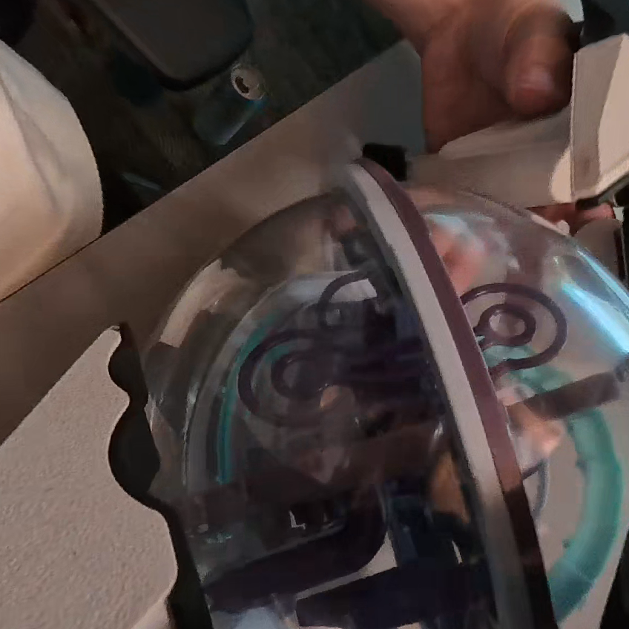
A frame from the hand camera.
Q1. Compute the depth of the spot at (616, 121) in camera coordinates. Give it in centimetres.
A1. 13.6 centimetres.

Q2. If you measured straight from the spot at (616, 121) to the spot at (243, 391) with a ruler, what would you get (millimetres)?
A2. 106 millimetres.

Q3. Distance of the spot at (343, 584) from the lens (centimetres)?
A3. 11.0 centimetres.

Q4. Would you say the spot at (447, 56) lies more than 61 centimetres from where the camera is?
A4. No.

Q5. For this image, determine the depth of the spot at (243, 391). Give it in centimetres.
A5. 13.2 centimetres.

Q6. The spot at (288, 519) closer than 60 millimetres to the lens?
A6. No.

